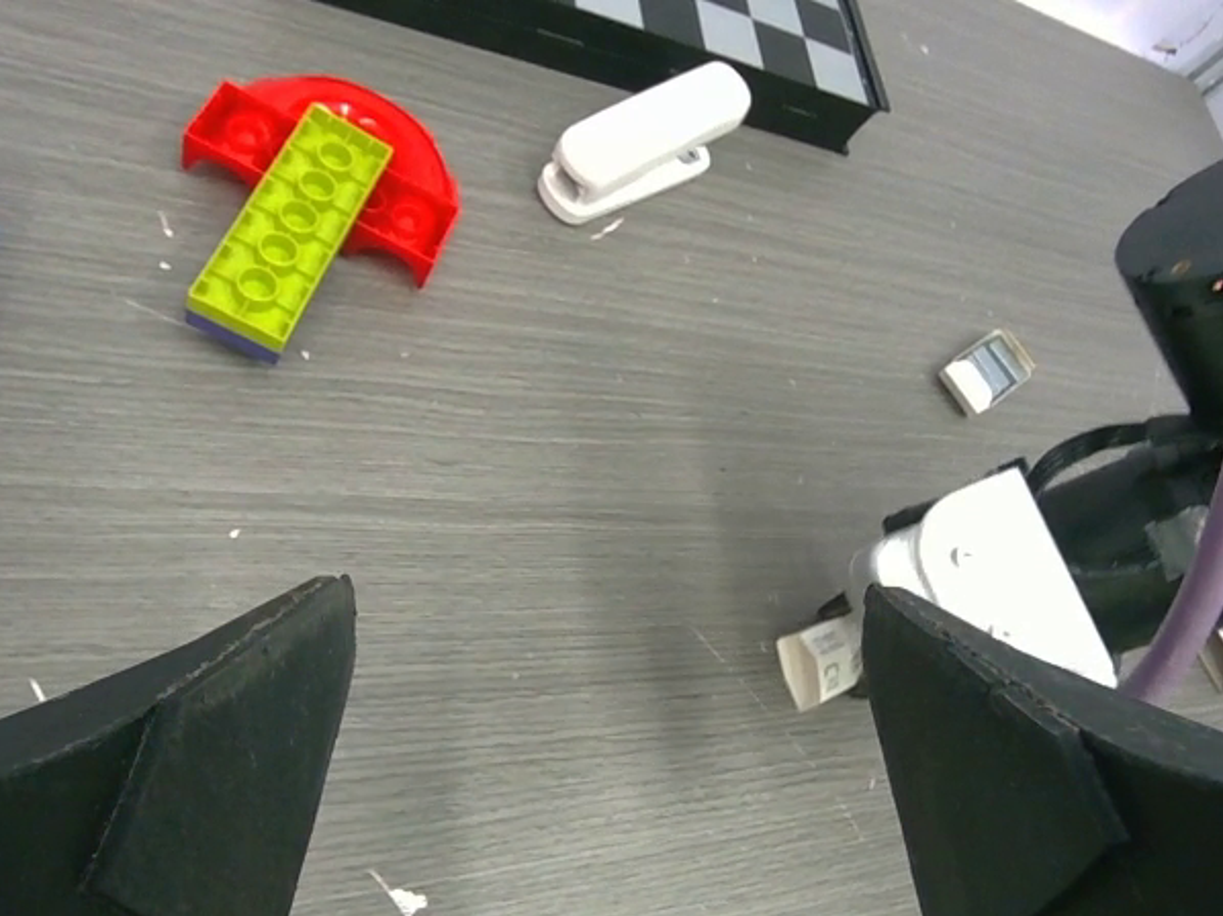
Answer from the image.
### How long do you think the white stapler located at (630, 152) is?
A: 5.2 cm B: 2.5 cm C: 10.9 cm
C

